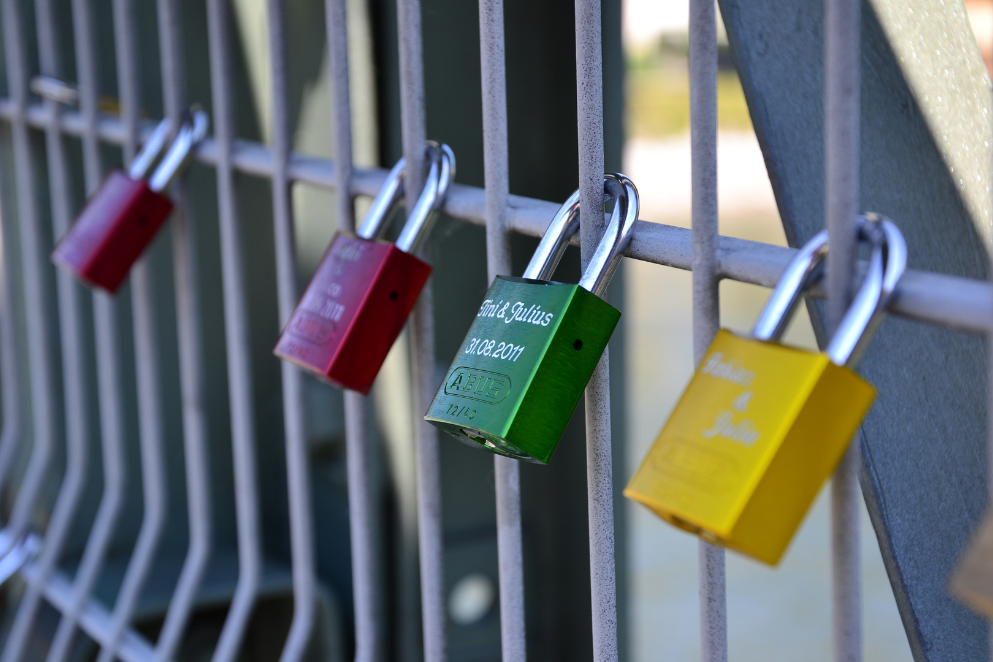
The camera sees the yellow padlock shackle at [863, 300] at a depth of 12.1 inches.
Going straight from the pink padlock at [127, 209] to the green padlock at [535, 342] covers 10.0 inches.
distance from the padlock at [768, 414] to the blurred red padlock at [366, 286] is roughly 5.5 inches
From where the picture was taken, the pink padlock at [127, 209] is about 21.9 inches away.
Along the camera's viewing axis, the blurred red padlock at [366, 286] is 16.0 inches out.
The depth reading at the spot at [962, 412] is 14.2 inches.
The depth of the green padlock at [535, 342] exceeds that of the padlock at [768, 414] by 1.9 inches.
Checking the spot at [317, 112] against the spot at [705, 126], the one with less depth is the spot at [705, 126].
